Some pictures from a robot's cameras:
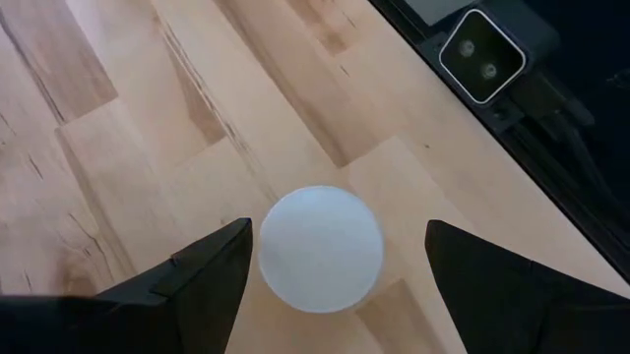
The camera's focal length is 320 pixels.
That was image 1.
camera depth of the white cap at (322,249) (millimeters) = 109
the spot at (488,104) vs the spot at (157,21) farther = spot at (157,21)
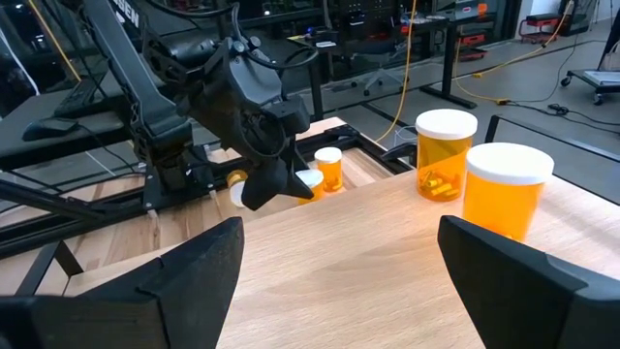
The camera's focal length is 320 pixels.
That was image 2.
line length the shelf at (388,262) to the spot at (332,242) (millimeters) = 44
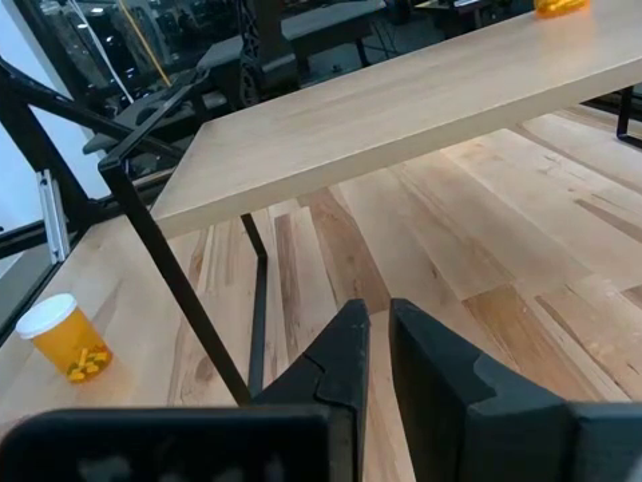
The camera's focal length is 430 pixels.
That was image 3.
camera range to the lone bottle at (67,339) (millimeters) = 350
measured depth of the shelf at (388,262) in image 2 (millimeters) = 217
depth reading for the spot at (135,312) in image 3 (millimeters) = 445
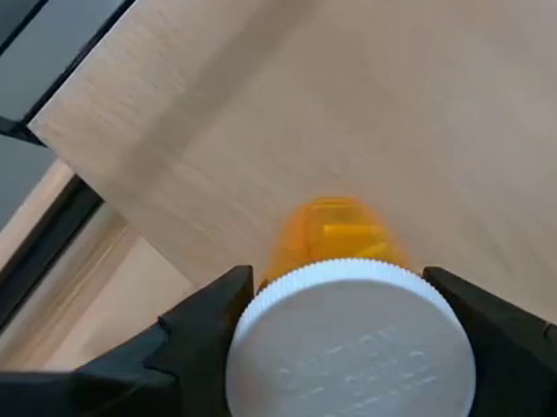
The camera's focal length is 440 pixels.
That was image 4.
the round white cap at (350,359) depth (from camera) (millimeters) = 74
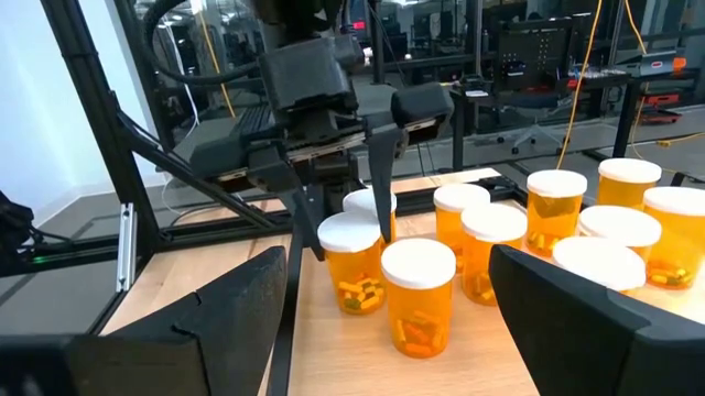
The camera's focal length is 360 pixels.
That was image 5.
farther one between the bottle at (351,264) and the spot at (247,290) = bottle at (351,264)
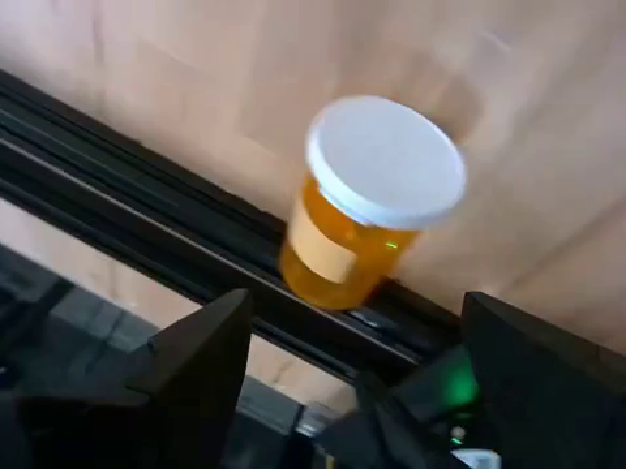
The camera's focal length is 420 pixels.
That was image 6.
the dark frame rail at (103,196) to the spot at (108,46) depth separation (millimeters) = 43
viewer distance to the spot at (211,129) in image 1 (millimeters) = 195
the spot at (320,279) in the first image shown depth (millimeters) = 107
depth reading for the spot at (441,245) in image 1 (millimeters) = 95
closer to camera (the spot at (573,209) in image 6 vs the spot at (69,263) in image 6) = spot at (573,209) in image 6
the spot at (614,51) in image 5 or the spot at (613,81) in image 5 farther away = spot at (614,51) in image 5
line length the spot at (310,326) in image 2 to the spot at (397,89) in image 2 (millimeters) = 3570
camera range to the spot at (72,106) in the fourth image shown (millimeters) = 157
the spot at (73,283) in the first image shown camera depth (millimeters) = 167
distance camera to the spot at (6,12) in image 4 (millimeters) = 125
